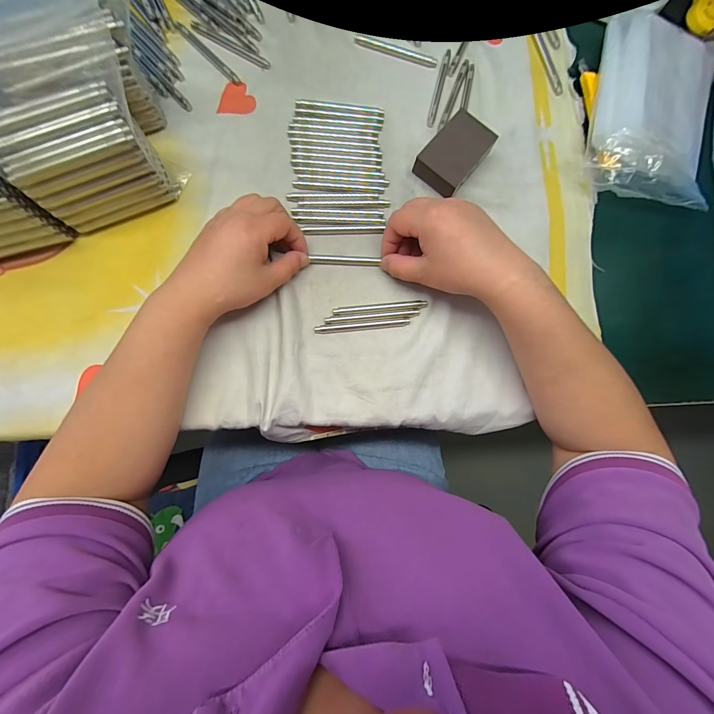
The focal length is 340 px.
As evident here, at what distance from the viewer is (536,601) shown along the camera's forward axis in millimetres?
196

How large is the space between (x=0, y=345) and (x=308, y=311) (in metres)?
0.284

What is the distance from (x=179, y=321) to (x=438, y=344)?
0.231m

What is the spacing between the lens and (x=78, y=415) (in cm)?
26.0

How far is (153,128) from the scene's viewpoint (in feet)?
1.105

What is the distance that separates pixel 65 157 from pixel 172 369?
7.04 inches

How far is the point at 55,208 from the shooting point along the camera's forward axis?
0.287 m

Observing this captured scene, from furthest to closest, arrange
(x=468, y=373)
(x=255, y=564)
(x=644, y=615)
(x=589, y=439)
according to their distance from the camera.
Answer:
(x=468, y=373), (x=589, y=439), (x=255, y=564), (x=644, y=615)

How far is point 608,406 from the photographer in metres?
0.276

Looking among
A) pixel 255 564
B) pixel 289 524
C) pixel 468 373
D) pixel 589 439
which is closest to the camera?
pixel 255 564

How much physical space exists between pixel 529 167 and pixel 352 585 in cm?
42.8

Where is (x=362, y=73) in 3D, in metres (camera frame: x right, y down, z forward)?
(0.006, -0.313, 0.372)

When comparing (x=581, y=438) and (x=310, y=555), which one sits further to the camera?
(x=581, y=438)

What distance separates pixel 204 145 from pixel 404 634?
0.450 metres

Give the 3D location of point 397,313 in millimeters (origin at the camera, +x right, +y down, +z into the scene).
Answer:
(40, -43, 334)

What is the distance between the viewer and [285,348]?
0.316 meters

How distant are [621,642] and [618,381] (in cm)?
18.3

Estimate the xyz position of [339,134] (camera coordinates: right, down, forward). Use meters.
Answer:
(-0.019, -0.235, 0.357)

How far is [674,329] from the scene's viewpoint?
36.5cm

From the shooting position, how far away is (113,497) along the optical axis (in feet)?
0.855

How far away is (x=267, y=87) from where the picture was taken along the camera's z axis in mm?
362

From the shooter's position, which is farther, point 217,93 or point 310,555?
point 217,93

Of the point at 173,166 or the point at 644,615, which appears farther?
the point at 173,166
